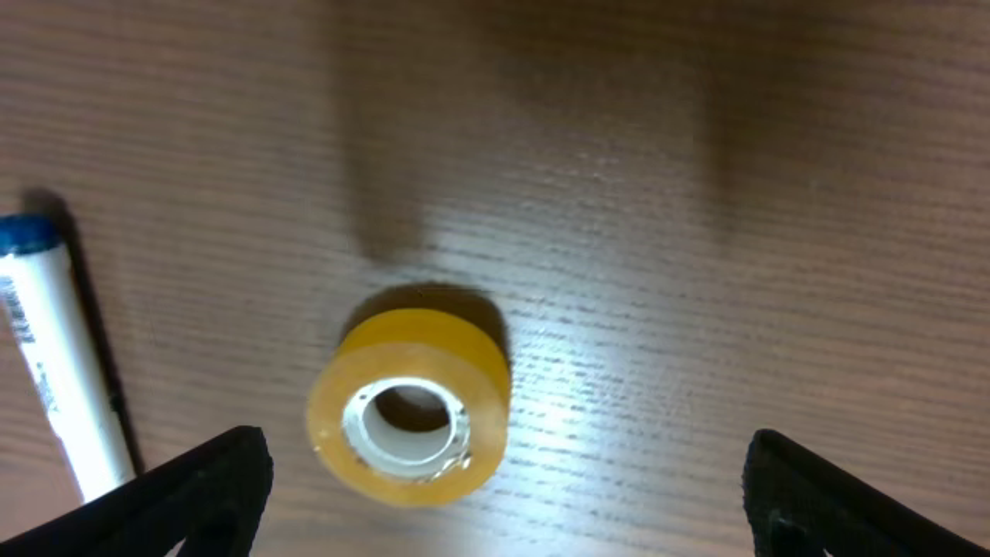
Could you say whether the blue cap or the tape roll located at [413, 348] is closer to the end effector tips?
The tape roll.
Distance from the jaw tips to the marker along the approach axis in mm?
Around 43 mm.
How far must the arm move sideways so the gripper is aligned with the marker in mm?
120 mm left.
